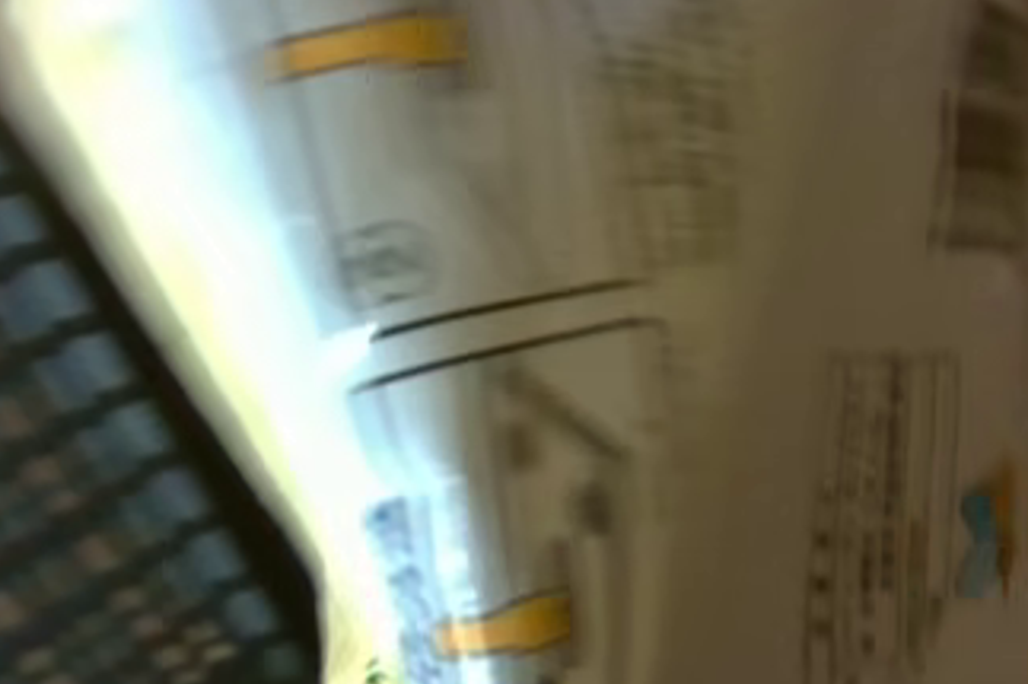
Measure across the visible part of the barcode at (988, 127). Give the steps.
Physical size ≈ 3.1 cm
Opposite edges: (982, 251), (996, 3)
Size in the image = √((996 − 982)² + (251 − 3)²) = 248 px
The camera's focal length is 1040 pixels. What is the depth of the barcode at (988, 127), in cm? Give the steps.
Distance = focal length × physical size ÷ size in the image = 1040 × 3.1 ÷ 248 = 13.0 cm
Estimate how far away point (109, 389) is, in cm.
48.0
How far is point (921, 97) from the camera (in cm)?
12.5
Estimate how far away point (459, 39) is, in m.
0.083
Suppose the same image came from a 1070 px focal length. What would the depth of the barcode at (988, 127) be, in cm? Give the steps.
Distance = focal length × physical size ÷ size in the image = 1070 × 3.1 ÷ 248 = 13.4 cm
